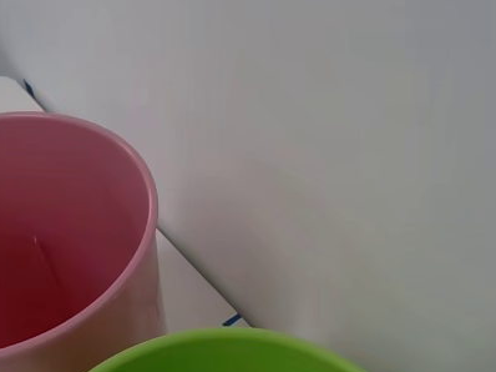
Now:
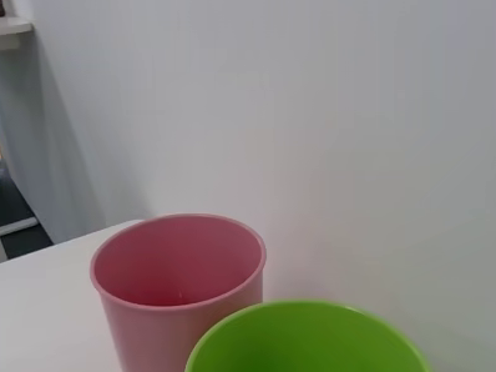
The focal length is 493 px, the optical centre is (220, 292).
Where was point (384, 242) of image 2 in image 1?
[366, 182]
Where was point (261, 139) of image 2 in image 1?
out of view
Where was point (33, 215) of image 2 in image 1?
out of view
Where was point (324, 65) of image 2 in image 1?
out of view
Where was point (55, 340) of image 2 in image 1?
out of view
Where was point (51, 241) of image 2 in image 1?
out of view
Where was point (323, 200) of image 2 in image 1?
[262, 89]
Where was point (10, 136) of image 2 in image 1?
out of view
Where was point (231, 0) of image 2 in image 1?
out of view
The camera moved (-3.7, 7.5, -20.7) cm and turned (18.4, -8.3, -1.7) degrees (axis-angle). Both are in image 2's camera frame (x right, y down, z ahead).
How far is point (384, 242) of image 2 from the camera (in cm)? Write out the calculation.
In image 1: (366, 182)
Lens distortion: small
With the camera's turn undone = (366, 182) rotated by (-18.4, 8.3, 1.7) degrees = (446, 347)
Disparity in y = 347 − 242 = 105 px
Pixels from centre = 347 − 292 = 55 px
Depth = (focal length × move down − pixels from centre × move ahead) / disparity = (493 × 7.5 − 55 × (-20.7)) / 105 = (3697.5 − (-1138.5)) / 105 = 4836 / 105 = 46.1 cm
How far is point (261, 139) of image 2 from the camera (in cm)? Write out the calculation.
In image 1: out of view, so can't triangulate
Depth ≈ 58.0 cm
